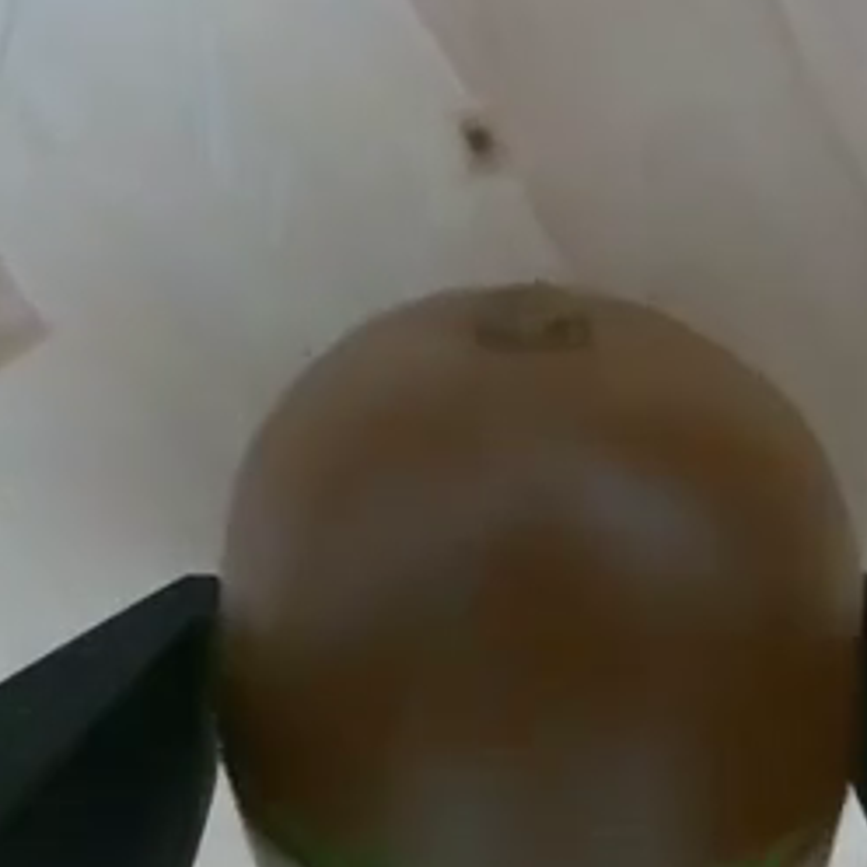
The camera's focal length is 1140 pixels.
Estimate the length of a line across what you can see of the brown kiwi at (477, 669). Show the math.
True span ≈ 5.5 cm
Opposite edges: (218, 669), (861, 669)
Span in the image = 861 - 218 = 643 px
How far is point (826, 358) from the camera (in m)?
0.110
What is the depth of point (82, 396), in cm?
11.3
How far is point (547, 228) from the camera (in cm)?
10.7
